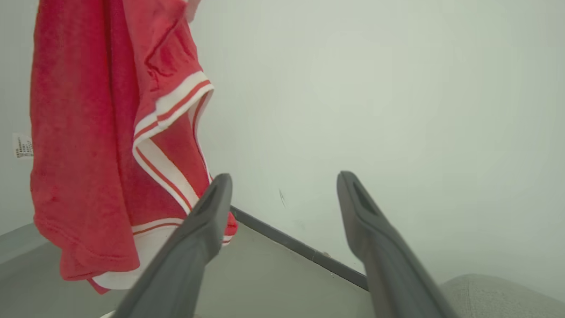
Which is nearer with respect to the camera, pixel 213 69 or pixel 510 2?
pixel 510 2

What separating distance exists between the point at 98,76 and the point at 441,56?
675mm

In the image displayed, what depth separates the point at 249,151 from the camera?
92.2 cm

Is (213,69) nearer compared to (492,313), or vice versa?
(492,313)

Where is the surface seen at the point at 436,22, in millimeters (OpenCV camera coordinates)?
(331, -293, 624)

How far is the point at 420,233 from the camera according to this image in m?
0.72

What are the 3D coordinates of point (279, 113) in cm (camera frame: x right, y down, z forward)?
(-1.0, -13.7, 84.5)

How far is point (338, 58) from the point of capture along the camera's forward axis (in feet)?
2.41

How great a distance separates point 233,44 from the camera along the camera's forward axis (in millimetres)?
873

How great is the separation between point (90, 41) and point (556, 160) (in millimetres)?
801

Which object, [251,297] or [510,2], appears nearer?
[510,2]

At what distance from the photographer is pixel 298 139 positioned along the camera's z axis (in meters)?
0.83

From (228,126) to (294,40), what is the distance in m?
0.35

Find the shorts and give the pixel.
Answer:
(82, 140)

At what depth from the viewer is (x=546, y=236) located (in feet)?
1.95

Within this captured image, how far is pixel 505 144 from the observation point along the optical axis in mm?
603

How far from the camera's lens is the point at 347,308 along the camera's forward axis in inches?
31.40

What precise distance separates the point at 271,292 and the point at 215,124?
0.60m
